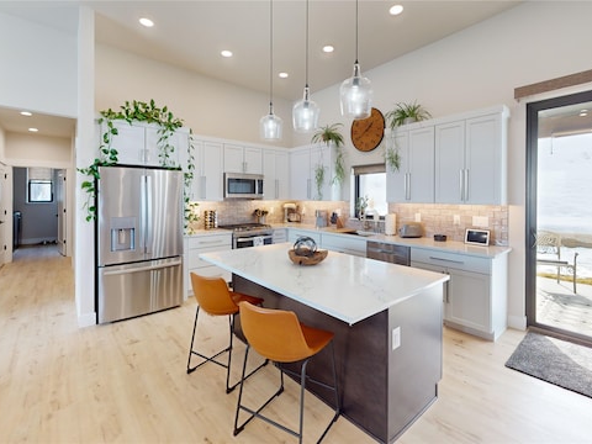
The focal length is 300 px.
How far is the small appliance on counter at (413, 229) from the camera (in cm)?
400.8
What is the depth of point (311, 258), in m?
2.492
